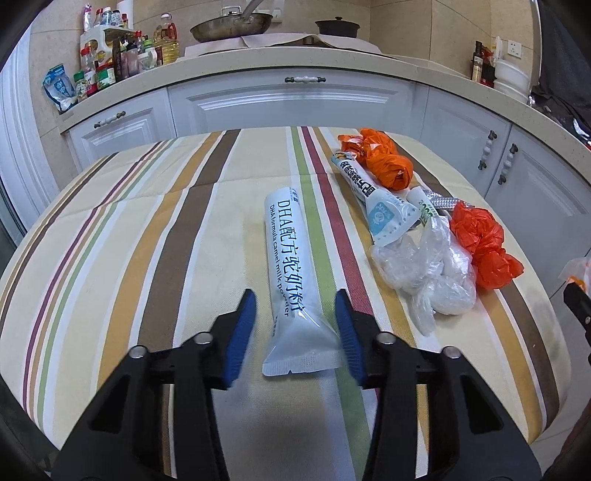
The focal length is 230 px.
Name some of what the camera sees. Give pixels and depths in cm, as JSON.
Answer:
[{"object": "striped tablecloth", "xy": [148, 229], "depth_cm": 19.1}]

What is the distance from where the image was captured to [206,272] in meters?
0.157

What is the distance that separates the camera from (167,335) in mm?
119

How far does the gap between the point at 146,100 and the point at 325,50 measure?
1.697 feet

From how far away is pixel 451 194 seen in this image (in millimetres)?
238

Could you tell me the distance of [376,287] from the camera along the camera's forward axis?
148 mm

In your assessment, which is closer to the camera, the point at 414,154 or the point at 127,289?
the point at 127,289

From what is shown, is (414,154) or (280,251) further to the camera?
(414,154)

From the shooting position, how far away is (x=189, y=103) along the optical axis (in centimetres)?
50.8

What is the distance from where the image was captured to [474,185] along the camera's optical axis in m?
0.496

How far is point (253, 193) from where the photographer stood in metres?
0.229

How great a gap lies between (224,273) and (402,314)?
0.126 meters

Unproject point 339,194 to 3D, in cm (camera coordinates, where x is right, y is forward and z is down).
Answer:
(4.4, 22.8, -4.6)

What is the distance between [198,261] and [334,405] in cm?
13.6

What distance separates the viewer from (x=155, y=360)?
65 mm

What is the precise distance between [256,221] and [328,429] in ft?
0.545

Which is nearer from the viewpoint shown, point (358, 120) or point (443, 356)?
point (443, 356)

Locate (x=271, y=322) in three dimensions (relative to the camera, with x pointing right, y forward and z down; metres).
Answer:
(-0.015, 0.131, 0.050)
